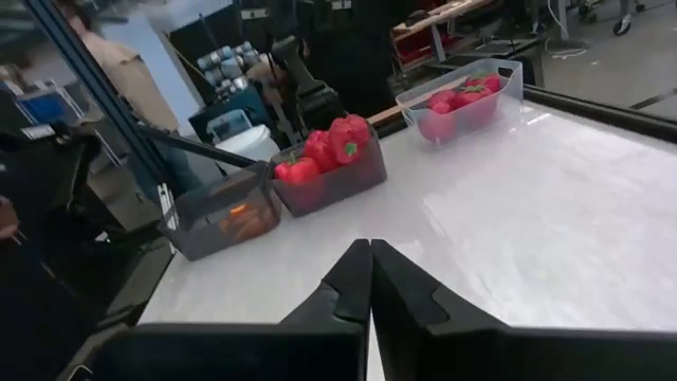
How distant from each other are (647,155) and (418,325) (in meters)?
0.464

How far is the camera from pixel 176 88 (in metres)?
3.092

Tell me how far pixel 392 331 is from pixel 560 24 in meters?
4.407

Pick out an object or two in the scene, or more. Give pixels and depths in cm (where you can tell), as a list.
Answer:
- tomato basket (506, 86)
- end basket (196, 233): 56.3 cm

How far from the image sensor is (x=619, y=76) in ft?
7.895

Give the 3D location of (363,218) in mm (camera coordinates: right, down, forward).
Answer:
(35, 39, 504)

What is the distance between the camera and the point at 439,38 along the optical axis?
3.428 meters

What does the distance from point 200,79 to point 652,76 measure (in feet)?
10.500

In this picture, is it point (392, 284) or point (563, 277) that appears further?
point (563, 277)

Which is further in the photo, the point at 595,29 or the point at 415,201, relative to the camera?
the point at 595,29

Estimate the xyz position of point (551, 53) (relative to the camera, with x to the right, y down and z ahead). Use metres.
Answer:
(2.098, -1.369, 3.356)

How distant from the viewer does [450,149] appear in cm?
57.8

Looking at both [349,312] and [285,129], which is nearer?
[349,312]

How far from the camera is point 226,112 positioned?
258.7 centimetres

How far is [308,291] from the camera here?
1.352 feet

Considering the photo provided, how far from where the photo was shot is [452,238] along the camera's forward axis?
1.283ft

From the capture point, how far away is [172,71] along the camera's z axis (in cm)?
304.0

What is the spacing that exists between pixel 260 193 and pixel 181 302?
0.651 ft
